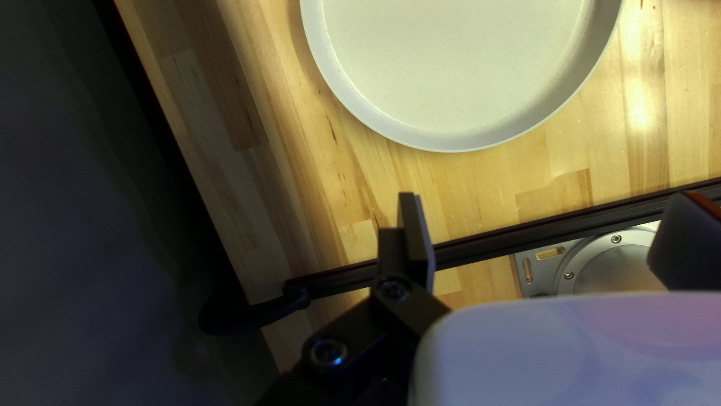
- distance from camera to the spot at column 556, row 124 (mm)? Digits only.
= 381
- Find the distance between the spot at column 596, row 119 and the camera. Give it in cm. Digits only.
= 37.8
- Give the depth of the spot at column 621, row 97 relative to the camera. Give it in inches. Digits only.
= 14.6
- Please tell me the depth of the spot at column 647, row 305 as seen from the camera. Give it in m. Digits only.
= 0.077
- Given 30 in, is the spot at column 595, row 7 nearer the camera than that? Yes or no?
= yes
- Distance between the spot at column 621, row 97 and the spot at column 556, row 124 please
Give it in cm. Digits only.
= 5.7
